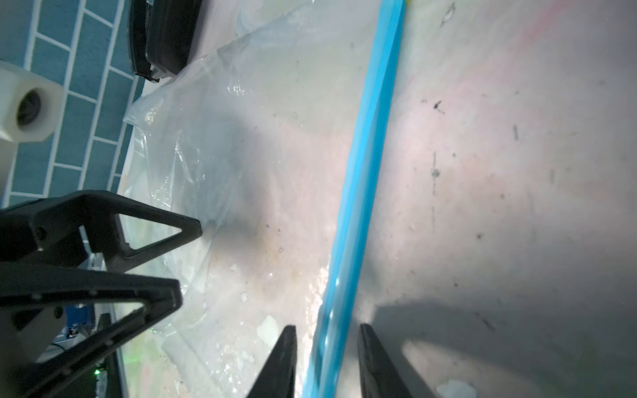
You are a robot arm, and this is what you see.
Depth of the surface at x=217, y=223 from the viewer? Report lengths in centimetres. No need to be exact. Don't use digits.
nineteen centimetres

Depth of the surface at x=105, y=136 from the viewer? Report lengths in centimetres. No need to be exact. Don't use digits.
forty-four centimetres

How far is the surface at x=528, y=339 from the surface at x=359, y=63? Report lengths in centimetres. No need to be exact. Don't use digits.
thirteen centimetres

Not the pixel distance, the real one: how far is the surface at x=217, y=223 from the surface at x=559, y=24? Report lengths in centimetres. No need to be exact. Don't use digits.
twenty-one centimetres

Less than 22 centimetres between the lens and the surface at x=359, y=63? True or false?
true

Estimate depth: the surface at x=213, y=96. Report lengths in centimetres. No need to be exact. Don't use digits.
twenty-two centimetres

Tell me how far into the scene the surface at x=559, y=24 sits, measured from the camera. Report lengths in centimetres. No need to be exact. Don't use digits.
seven centimetres

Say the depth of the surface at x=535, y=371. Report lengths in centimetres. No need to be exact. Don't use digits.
seven centimetres

